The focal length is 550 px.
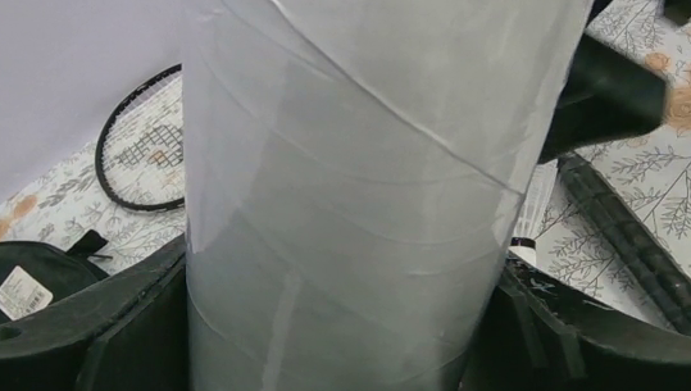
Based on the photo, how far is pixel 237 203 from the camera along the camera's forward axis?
0.076 metres

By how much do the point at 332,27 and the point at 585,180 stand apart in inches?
13.31

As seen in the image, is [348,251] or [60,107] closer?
[348,251]

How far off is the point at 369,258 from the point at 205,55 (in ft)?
0.113

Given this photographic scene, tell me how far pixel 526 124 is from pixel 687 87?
40.8 cm

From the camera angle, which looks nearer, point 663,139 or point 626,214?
point 626,214

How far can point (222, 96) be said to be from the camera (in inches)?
2.73

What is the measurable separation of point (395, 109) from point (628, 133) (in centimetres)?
15.1

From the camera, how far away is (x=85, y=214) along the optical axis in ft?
1.781

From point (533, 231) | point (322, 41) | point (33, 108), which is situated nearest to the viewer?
point (322, 41)

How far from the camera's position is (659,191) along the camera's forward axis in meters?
0.358

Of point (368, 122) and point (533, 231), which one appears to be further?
point (533, 231)

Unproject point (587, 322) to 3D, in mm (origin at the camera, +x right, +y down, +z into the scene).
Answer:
(36, 19, 81)

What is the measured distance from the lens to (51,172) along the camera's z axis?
0.611m

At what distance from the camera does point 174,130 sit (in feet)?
1.898

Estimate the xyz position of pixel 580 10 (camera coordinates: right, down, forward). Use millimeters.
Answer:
(29, -23, 67)

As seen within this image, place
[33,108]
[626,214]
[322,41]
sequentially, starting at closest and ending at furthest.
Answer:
[322,41], [626,214], [33,108]

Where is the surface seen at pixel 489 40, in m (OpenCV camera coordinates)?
(0.016, -0.018, 0.062)

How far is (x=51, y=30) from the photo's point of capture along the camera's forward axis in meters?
0.567

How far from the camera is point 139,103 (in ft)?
2.086

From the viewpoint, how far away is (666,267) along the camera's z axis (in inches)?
12.00

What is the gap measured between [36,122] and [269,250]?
63.0 cm

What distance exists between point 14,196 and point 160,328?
23.83 inches
